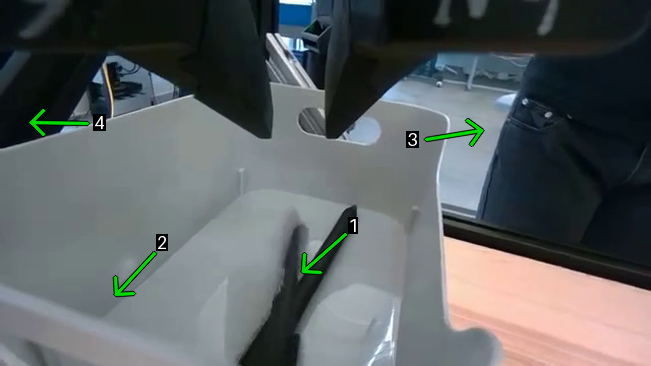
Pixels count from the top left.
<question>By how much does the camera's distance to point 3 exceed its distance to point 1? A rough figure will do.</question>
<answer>about 284 cm</answer>
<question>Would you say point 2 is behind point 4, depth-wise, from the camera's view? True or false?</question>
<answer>true</answer>
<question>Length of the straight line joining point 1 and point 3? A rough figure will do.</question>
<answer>about 324 cm</answer>
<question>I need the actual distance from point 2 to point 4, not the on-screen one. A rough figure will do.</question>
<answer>about 8 cm</answer>
